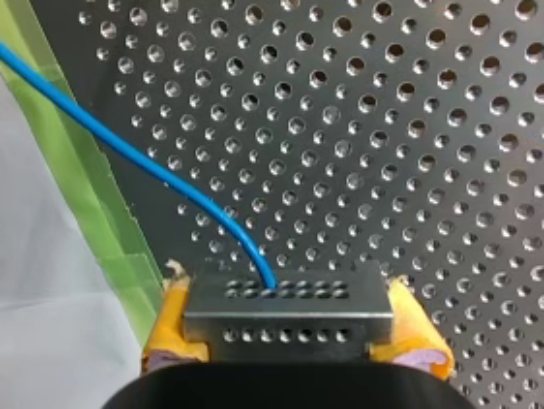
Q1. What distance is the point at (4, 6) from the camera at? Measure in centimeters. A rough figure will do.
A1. 33

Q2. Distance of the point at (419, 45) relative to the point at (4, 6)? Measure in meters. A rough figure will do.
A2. 0.22

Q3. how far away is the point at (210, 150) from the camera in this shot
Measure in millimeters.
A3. 338

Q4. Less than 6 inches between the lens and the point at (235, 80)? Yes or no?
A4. no

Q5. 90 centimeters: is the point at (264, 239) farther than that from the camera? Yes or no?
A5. no

